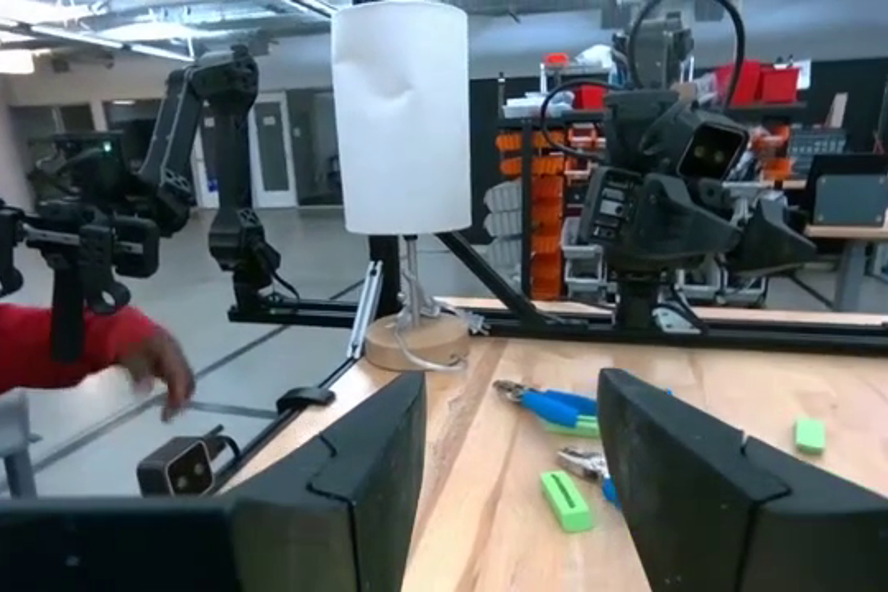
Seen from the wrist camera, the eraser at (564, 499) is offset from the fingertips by 6.9 cm right.
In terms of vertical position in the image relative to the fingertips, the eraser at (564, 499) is further down.
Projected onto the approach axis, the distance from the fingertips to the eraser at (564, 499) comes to 22.8 cm.
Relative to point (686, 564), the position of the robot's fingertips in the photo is higher.
